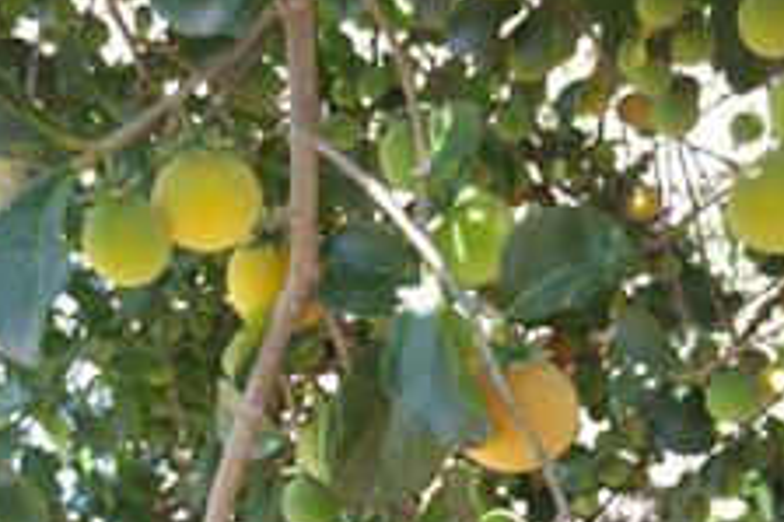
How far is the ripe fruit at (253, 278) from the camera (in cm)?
73.8
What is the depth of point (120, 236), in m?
0.655
